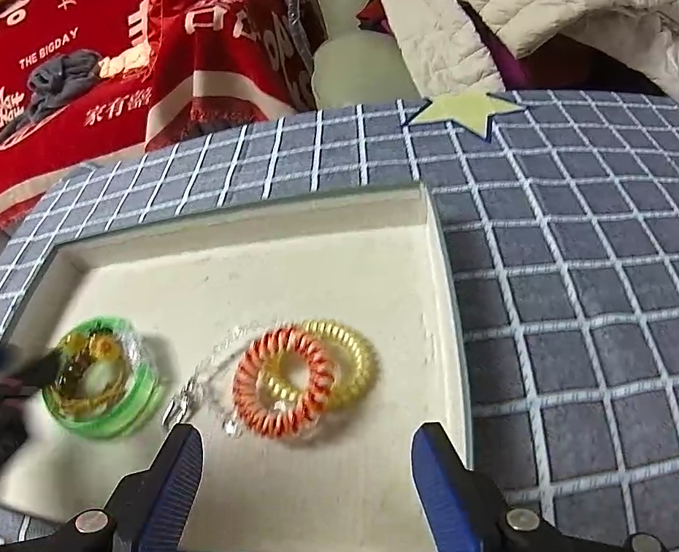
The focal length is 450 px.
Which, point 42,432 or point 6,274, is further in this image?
point 6,274

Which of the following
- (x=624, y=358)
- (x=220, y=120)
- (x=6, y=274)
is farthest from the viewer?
(x=220, y=120)

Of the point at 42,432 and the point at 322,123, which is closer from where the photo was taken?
the point at 42,432

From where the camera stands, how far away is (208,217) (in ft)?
0.965

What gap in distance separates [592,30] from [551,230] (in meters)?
0.484

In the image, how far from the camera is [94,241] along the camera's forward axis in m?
0.310

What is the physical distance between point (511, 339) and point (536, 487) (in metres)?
0.079

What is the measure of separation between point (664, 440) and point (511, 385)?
8.6 centimetres

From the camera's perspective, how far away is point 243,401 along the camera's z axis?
7.92 inches

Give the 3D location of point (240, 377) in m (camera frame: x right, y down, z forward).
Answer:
(-0.048, 0.049, 0.210)

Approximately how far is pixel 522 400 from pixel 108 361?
0.745 ft

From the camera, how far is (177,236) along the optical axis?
30.6 cm

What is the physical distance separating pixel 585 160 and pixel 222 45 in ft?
2.450

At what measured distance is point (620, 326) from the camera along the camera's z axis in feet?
0.689

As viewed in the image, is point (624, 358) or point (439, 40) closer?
point (624, 358)

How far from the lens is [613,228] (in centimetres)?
26.2

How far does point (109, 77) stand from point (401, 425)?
4.636 feet

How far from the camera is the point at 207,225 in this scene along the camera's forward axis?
300 mm

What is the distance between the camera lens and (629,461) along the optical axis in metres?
0.161

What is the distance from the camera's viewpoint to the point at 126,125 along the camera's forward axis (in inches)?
37.26

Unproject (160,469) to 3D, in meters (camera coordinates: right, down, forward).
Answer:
(-0.039, 0.042, 0.087)

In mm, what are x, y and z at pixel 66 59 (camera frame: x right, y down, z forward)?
(-869, -743, 1157)

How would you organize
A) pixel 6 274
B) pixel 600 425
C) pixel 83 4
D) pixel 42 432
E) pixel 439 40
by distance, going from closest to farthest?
pixel 600 425, pixel 42 432, pixel 6 274, pixel 439 40, pixel 83 4
